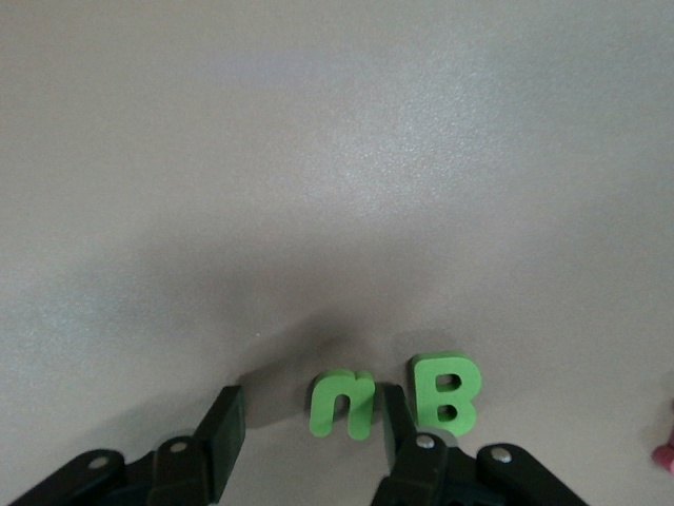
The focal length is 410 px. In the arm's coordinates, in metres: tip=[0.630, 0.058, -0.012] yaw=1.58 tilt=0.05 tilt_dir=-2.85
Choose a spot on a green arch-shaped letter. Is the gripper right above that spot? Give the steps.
Green arch-shaped letter: pixel (335, 382)
Where the gripper would land: (312, 403)
Error right in the picture ≈ 0.009 m
Error up in the picture ≈ 0.014 m
Picture right, in the arm's axes = (cos(yaw), sin(yaw)) = (cos(1.58), sin(1.58)) = (-0.009, 1.000)
Picture up, in the arm's axes = (-sin(yaw), cos(yaw)) = (-1.000, -0.009)
Move = error right · picture right + error up · picture up = 0.009 · (-0.009, 1.000) + 0.014 · (-1.000, -0.009) = (-0.014, 0.009) m
Target = tip + move = (0.630, 0.058) + (-0.014, 0.009) = (0.616, 0.067) m
Distance to move = √((-0.014)² + 0.009²) = 0.017 m
Lined up (within 0.02 m)? 0.017 < 0.02, so yes
